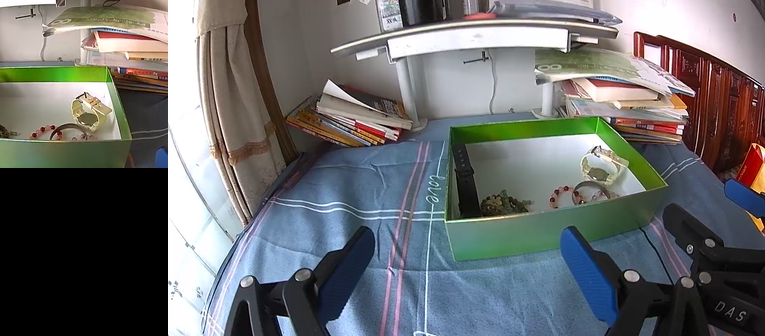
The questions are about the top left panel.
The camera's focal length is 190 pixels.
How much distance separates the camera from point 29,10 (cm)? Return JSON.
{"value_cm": 55.6}
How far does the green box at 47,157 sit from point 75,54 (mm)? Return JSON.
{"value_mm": 460}
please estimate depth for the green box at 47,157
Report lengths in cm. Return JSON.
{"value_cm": 21.5}
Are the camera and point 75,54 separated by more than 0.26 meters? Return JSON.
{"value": true}
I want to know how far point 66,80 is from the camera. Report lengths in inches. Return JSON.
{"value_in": 15.4}
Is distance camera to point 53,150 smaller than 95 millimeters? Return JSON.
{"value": false}
